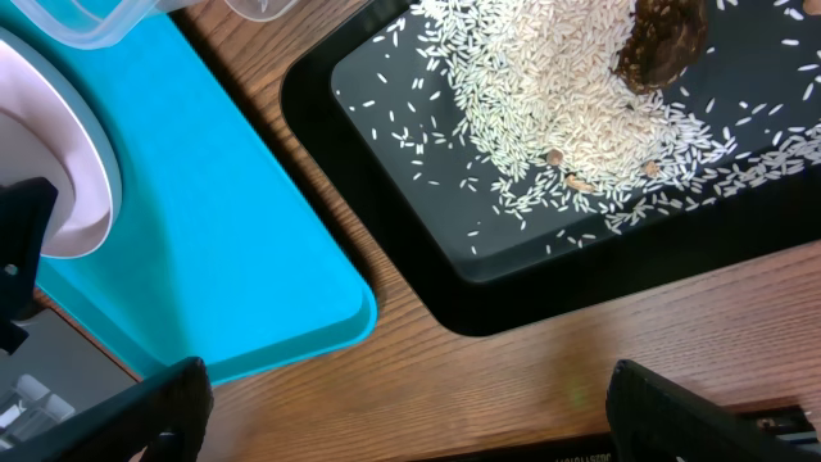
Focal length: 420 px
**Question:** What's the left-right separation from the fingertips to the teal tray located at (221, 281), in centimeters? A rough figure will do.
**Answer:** Left by 15 cm

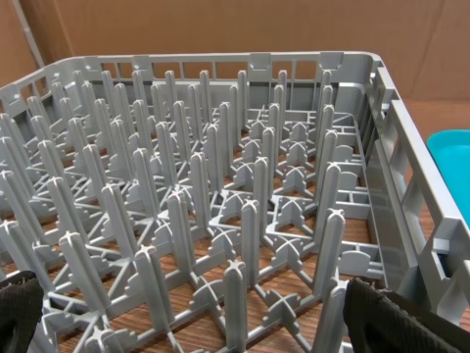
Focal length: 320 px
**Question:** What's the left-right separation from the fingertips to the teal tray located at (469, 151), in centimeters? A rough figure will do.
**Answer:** Right by 33 cm

